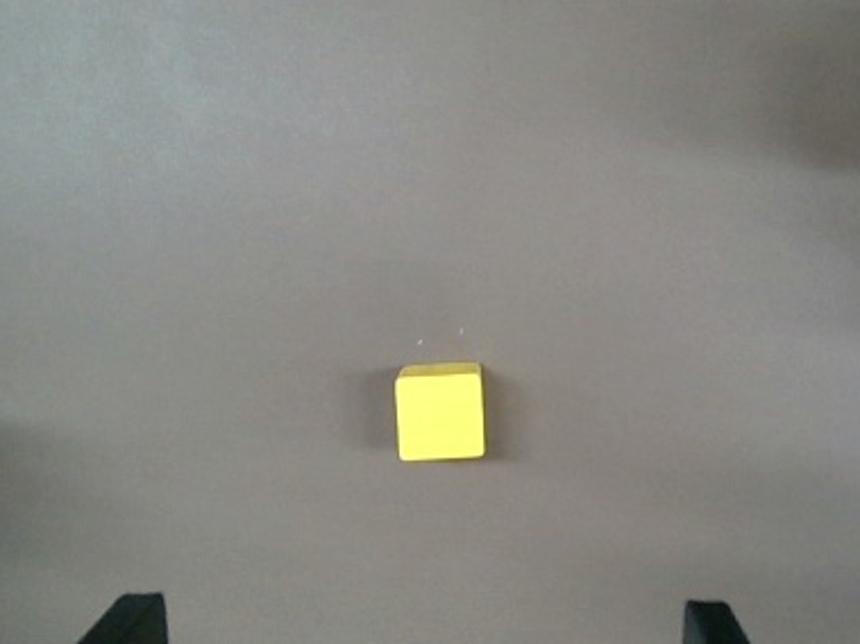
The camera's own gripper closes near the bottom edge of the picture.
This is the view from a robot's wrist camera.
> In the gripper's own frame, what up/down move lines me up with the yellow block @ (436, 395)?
Move 1.3 inches down.
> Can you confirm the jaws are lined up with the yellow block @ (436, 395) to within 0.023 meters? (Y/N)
N
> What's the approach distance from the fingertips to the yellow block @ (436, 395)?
13.5 inches along the approach axis.
